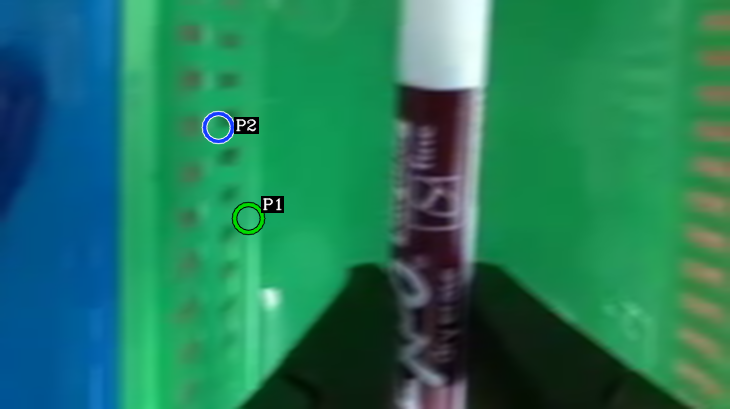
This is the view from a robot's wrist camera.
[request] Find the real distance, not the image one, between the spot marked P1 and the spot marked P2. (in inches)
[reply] 1.2 inches
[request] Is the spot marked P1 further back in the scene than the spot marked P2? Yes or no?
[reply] yes
